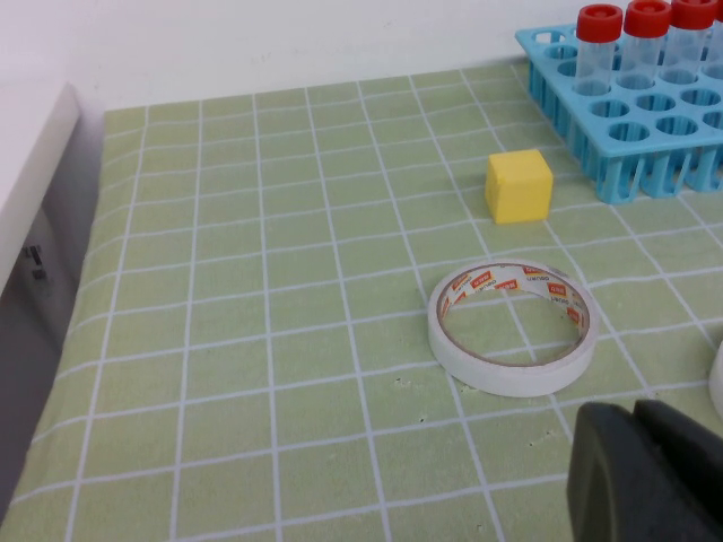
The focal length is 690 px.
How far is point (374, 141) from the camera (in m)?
0.591
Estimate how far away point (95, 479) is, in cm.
34.8
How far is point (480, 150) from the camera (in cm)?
56.4
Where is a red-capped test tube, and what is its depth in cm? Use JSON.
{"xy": [599, 31], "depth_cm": 47.7}
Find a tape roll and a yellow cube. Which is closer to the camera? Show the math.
Tape roll: at (482, 373), depth ≈ 36.5 cm
Yellow cube: at (517, 191), depth ≈ 46.7 cm
Compare the depths: 36.5 < 46.7
Answer: tape roll
